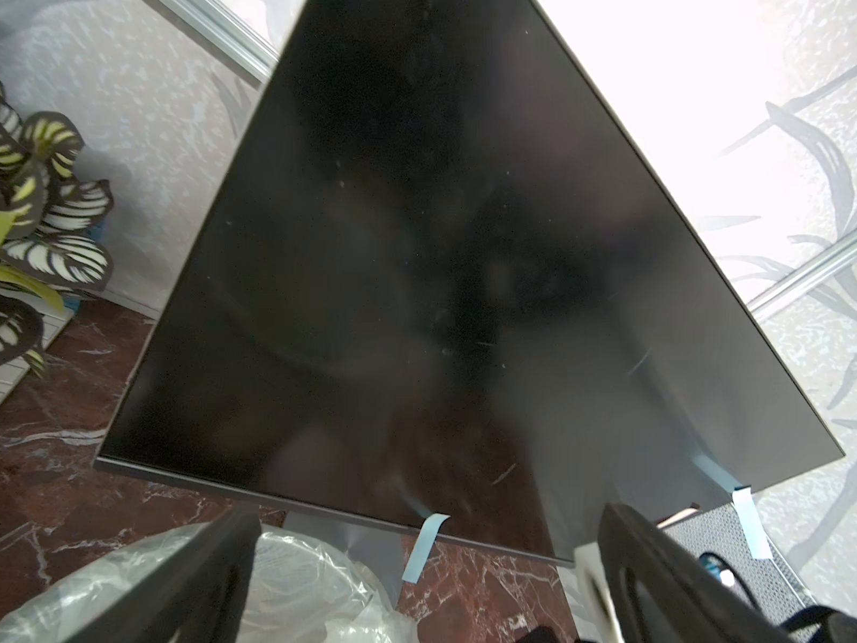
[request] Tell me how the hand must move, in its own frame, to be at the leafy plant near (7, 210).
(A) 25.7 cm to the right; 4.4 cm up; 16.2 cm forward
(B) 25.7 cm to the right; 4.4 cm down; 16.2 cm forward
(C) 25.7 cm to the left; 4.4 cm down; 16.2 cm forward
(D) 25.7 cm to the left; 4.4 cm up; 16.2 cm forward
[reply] D
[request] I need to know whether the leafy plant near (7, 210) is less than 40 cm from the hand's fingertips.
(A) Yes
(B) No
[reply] A
